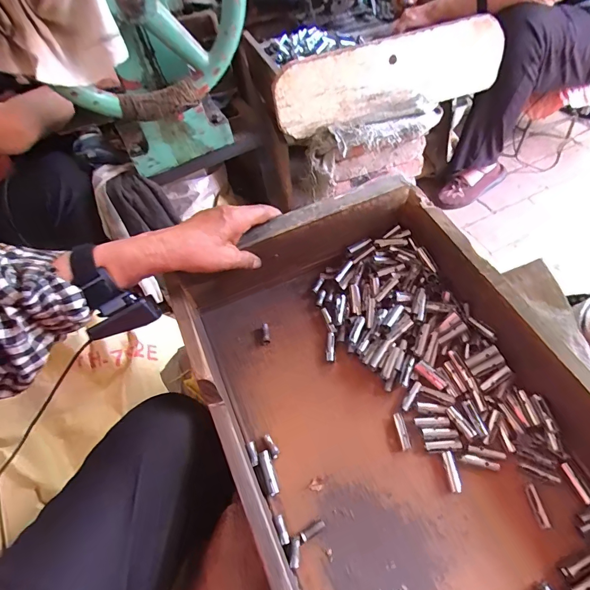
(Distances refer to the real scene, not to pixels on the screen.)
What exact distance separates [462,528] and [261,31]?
139.4 centimetres

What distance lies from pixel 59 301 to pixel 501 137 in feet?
3.74

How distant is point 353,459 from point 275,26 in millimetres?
1352

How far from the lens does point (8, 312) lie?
0.34 metres

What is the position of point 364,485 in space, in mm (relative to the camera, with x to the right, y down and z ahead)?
(71, 194, 395)

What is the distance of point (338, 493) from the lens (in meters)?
0.39

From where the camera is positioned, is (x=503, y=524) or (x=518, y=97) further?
(x=518, y=97)

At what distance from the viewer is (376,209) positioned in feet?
1.59

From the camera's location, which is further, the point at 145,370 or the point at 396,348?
the point at 145,370

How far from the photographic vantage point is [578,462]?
0.39m

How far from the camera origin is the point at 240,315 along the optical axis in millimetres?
508

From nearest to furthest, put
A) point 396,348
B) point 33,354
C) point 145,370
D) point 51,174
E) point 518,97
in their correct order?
point 33,354 < point 396,348 < point 145,370 < point 51,174 < point 518,97

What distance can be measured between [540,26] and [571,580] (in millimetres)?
1051

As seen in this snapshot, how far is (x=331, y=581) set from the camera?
359 mm

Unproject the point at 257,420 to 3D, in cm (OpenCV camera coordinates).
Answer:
(-4.3, 14.4, 44.3)

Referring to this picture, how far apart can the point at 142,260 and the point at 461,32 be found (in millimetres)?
812

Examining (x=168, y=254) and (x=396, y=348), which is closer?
(x=168, y=254)

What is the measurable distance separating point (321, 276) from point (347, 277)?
1.42 inches

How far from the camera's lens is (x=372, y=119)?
82.0cm

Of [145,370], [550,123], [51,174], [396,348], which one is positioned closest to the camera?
[396,348]

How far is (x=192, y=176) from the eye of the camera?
91.7cm

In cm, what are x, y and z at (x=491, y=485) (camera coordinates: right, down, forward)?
(19.4, 18.8, 38.2)

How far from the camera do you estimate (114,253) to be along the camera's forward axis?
1.199ft
